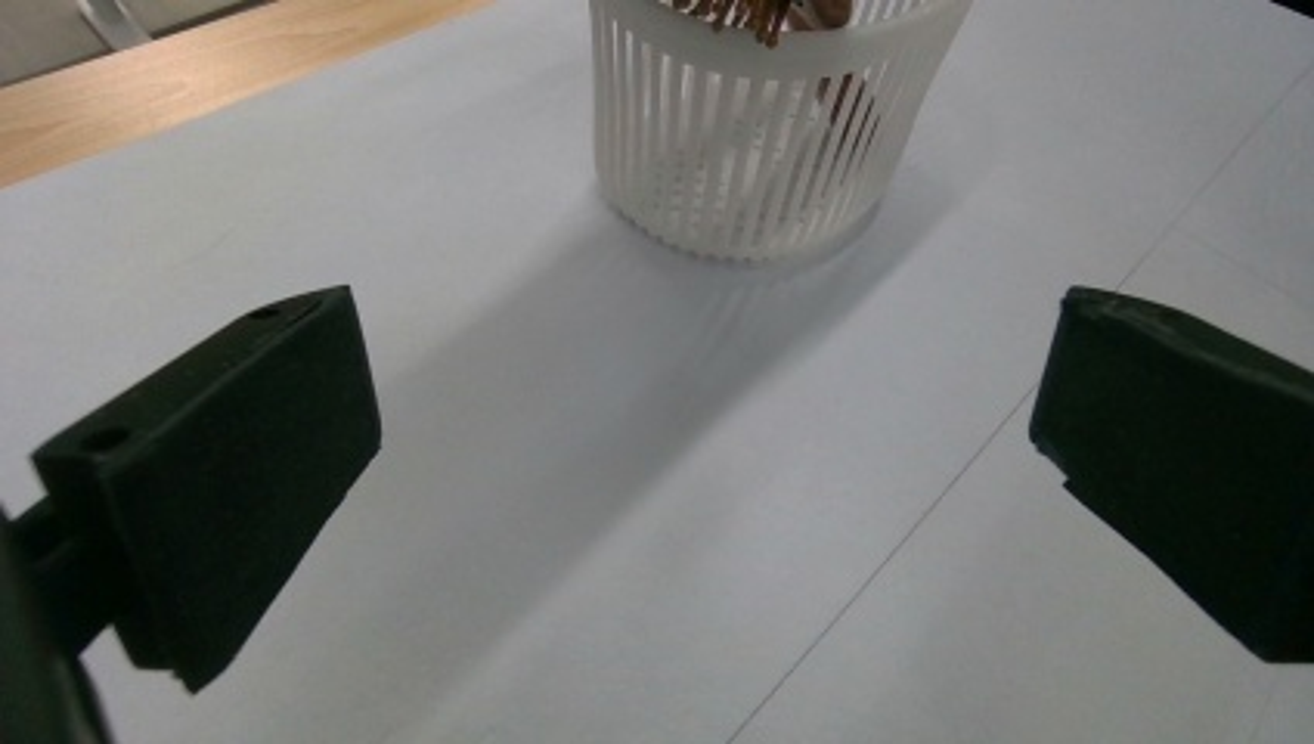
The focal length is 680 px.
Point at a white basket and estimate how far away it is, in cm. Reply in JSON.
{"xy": [745, 150], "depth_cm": 19.5}
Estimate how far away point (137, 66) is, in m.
0.31
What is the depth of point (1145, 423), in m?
0.07
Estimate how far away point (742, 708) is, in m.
0.17
